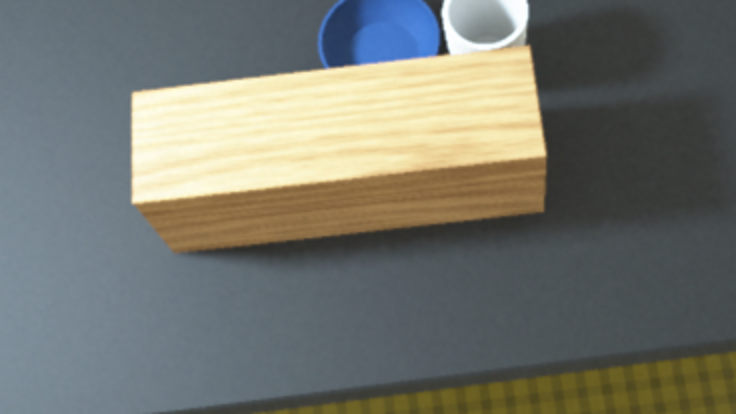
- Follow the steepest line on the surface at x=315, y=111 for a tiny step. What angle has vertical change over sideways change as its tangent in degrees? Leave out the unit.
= 0
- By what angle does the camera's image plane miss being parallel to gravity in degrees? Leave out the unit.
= 69
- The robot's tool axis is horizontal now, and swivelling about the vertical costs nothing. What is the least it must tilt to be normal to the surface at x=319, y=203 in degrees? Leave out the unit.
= 0
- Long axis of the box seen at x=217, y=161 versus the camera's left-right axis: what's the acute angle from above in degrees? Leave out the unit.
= 5
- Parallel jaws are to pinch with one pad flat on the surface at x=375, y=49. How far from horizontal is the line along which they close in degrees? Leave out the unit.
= 90
